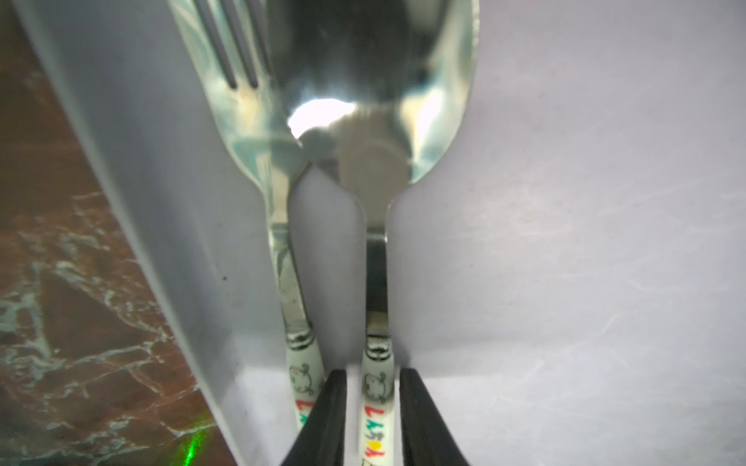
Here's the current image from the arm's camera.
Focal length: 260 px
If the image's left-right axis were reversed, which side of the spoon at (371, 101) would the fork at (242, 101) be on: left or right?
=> right
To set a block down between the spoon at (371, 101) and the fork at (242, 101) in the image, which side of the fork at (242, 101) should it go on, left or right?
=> right
